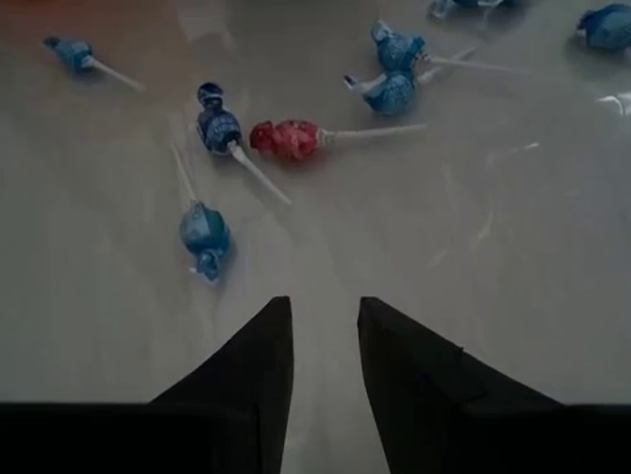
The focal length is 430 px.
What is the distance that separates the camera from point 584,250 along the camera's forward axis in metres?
0.17

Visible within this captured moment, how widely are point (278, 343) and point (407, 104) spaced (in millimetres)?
176

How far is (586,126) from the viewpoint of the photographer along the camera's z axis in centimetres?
20.9

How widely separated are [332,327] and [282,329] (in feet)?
0.27

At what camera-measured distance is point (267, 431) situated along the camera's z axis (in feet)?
0.21

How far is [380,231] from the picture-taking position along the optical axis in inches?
7.34

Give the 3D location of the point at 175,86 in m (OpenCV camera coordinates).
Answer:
(-0.083, -0.089, 0.251)

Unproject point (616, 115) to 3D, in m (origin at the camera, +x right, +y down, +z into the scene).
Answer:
(0.140, -0.057, 0.211)

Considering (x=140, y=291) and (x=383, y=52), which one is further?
(x=383, y=52)

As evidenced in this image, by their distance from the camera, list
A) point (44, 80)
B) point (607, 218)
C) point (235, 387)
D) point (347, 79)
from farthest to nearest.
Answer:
1. point (44, 80)
2. point (347, 79)
3. point (607, 218)
4. point (235, 387)

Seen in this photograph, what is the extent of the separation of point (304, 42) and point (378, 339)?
224 millimetres

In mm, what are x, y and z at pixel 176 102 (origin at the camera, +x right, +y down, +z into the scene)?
(-79, -77, 243)

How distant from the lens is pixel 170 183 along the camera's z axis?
21.0 cm

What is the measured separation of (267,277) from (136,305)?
5.6 centimetres

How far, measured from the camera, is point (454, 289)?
0.17 metres

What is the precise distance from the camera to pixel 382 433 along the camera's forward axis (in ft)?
0.29

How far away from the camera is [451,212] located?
0.619 ft

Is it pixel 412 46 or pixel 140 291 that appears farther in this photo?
pixel 412 46

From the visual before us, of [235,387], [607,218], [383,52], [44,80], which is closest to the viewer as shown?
[235,387]

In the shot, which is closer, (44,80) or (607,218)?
(607,218)

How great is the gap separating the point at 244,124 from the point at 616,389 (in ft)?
0.63

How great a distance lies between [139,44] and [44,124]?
8.2 cm

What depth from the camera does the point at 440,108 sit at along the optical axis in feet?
0.73
